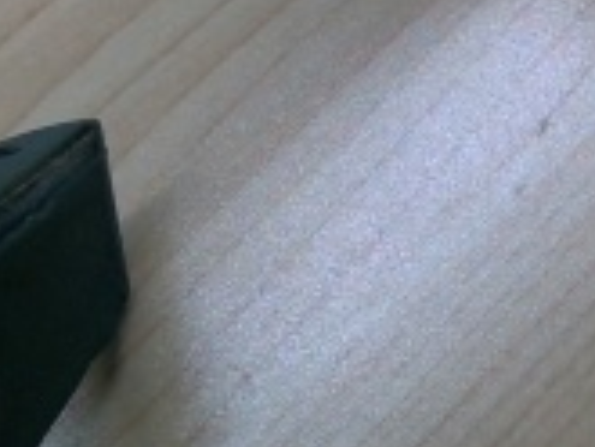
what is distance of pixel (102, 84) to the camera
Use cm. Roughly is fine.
11cm
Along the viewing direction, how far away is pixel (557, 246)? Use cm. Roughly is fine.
10cm
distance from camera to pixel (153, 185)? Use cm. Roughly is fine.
11cm
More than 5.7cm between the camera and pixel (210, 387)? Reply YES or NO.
YES
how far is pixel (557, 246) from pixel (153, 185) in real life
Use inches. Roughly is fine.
2in
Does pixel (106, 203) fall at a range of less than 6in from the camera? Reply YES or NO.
YES
